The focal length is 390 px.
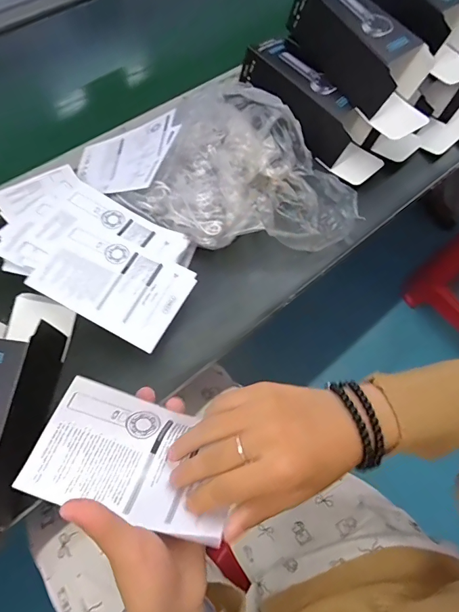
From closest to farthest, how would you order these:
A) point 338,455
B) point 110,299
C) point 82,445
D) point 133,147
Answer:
point 338,455
point 82,445
point 110,299
point 133,147

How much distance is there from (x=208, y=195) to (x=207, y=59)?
1253 mm

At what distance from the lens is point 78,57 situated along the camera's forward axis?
1458mm

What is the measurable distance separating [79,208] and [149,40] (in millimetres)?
1310

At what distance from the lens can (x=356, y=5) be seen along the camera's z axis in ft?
1.55

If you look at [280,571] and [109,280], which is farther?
[280,571]

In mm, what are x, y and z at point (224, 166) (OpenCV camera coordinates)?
(-6, -160, 442)

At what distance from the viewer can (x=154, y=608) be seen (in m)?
0.22

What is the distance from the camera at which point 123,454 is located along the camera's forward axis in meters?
0.28

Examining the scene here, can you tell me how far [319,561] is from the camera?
1.440 feet

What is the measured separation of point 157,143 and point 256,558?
1.681ft

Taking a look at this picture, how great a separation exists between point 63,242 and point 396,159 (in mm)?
430

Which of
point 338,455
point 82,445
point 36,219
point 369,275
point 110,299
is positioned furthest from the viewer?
point 369,275

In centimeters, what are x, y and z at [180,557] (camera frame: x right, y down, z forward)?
(-3.2, 16.5, 25.3)

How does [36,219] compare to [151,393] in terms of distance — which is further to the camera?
[36,219]

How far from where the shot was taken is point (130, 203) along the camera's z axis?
1.410 feet

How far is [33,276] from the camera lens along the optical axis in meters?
0.38

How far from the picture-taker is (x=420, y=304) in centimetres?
126.2

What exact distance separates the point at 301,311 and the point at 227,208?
3.587 ft

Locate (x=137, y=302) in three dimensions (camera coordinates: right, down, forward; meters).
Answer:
(-0.090, -0.003, 0.379)

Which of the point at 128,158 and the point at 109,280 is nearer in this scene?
the point at 109,280

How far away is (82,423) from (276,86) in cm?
48.2

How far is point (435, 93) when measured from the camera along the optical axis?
529 millimetres
